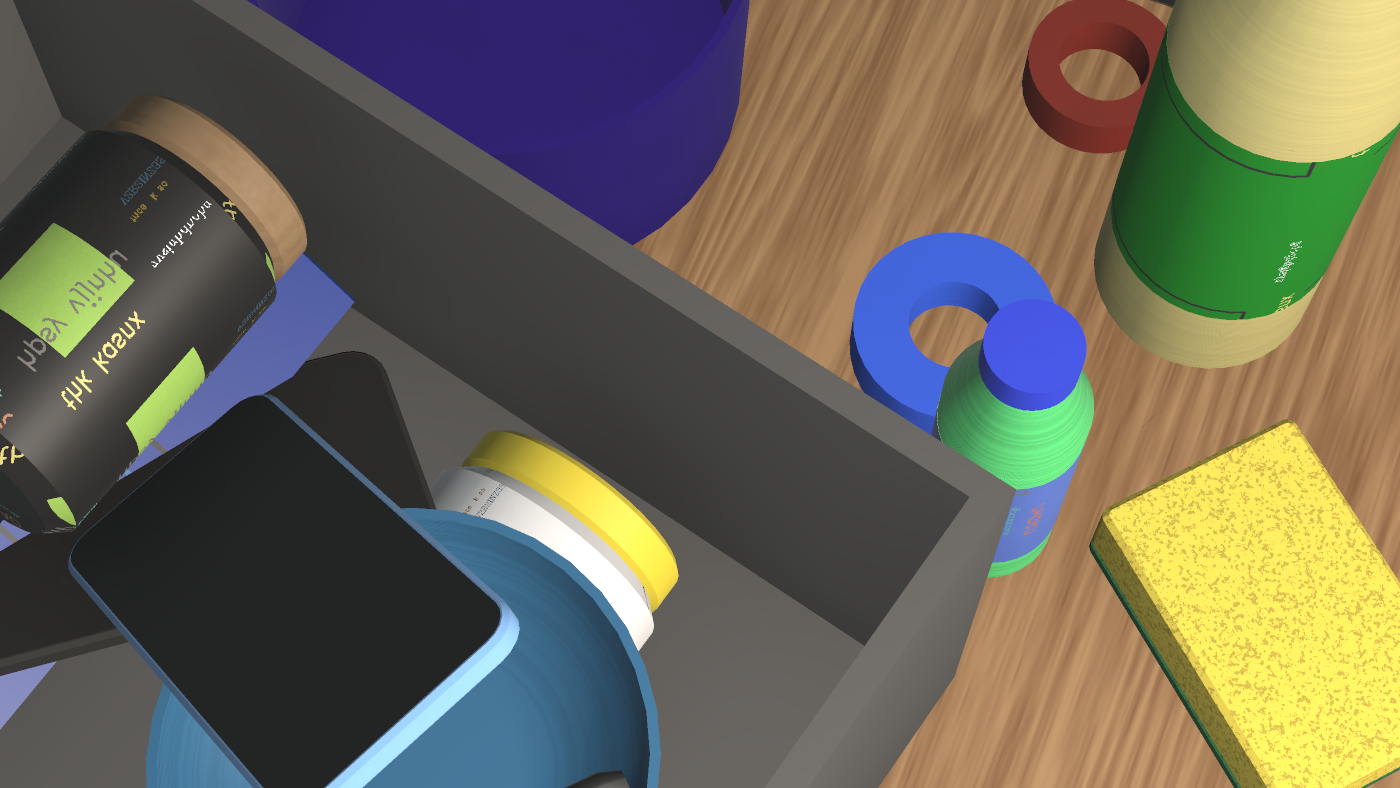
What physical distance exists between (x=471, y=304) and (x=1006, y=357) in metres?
0.176

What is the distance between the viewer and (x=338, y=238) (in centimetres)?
88.3

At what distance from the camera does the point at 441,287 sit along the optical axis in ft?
2.819

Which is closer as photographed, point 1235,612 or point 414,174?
point 414,174

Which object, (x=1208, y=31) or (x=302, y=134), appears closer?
(x=1208, y=31)

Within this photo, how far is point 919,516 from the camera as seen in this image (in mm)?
765

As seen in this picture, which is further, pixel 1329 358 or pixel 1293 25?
pixel 1329 358

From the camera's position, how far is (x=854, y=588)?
849 millimetres

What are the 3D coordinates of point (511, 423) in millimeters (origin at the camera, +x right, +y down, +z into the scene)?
(-64, 10, 918)

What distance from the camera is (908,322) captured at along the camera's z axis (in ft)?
3.009

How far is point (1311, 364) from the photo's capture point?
0.934 m

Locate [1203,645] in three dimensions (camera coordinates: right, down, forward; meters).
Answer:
(0.159, 0.080, 0.859)

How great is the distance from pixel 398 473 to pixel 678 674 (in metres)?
0.125

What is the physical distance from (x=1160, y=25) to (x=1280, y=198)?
0.542ft

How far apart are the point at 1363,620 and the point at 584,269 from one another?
282mm

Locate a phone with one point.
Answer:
(291, 602)

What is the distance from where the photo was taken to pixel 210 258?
30.02 inches

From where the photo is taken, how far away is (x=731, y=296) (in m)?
0.941
